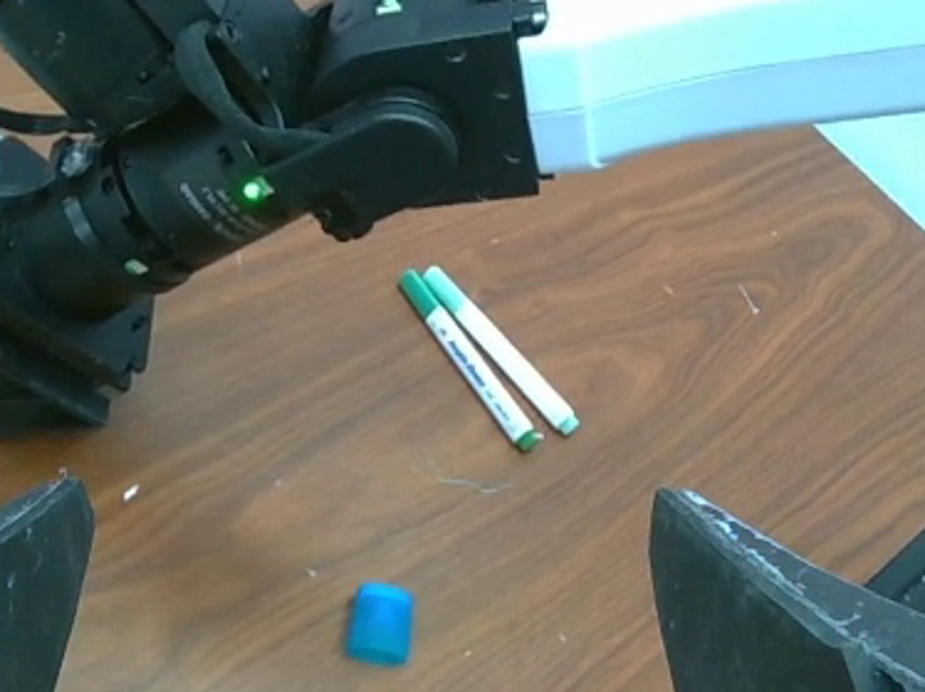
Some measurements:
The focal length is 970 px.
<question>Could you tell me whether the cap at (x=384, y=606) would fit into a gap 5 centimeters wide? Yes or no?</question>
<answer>Yes</answer>
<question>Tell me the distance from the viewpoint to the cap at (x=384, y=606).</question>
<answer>42 centimeters or so.</answer>
